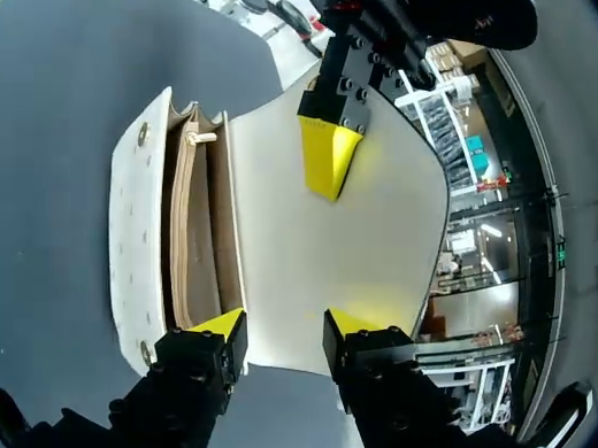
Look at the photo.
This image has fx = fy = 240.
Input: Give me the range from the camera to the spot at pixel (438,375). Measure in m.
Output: around 2.323 m
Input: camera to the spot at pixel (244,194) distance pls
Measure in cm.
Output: around 17.3 cm
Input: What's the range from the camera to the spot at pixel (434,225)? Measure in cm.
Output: around 9.1 cm
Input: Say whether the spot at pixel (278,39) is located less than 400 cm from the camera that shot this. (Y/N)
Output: Y
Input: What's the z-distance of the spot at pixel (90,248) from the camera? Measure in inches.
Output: around 6.9 in
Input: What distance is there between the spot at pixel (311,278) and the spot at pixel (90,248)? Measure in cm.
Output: around 21.6 cm
